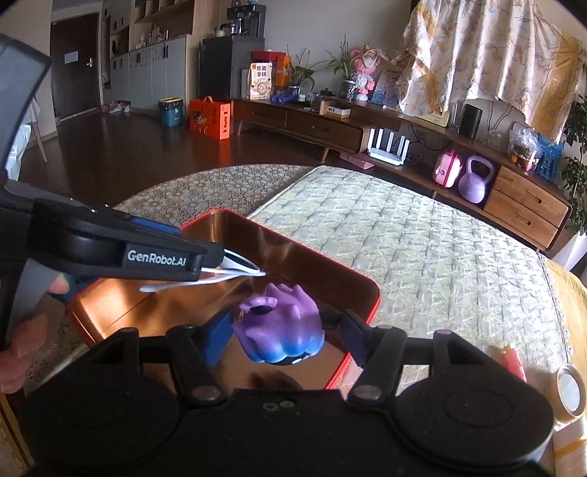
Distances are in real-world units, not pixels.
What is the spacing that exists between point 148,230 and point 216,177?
404 millimetres

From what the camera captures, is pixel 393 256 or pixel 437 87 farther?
pixel 437 87

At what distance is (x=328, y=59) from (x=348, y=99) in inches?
16.69

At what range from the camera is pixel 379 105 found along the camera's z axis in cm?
155.1

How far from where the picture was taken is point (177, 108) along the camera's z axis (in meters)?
2.277

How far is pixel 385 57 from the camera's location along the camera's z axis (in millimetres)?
1354

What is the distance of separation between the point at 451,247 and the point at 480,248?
71 millimetres

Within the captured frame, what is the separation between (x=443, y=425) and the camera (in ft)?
0.133

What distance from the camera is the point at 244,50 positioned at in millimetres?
1772

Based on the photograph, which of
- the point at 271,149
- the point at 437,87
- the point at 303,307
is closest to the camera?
the point at 303,307

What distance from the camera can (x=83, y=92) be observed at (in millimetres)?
3125

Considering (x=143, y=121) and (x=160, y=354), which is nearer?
(x=160, y=354)

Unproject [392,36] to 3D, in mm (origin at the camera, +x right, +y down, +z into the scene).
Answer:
(675, -1379, 1266)

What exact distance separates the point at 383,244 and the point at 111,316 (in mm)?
329

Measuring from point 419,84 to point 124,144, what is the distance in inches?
95.28

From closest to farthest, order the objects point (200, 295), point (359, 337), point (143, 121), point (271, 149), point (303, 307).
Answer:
1. point (359, 337)
2. point (303, 307)
3. point (200, 295)
4. point (271, 149)
5. point (143, 121)

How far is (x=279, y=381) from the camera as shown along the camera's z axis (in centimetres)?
19.6

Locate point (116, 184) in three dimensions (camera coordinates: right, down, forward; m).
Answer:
(-1.094, -0.420, 1.464)

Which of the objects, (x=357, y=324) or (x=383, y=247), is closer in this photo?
(x=357, y=324)

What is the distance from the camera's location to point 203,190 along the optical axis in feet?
1.419

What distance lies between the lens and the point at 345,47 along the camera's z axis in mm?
1513

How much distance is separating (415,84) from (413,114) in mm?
199

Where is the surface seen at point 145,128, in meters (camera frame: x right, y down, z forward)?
(-1.492, -1.266, 2.367)
